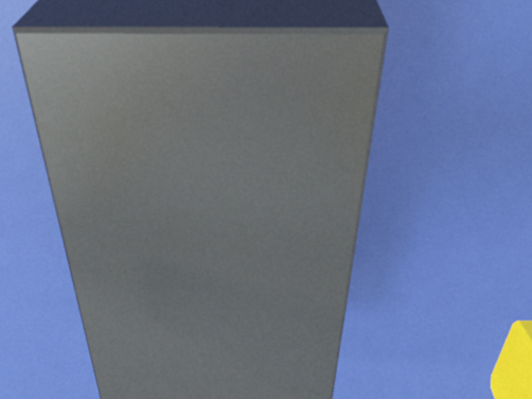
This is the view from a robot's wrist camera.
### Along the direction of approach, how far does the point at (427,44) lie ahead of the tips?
around 9.2cm

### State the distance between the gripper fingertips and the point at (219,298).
around 3.0cm

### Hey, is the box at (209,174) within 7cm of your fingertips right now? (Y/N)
Y

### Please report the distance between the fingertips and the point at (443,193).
around 12.0cm

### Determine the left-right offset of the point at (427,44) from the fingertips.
right: 5.5cm

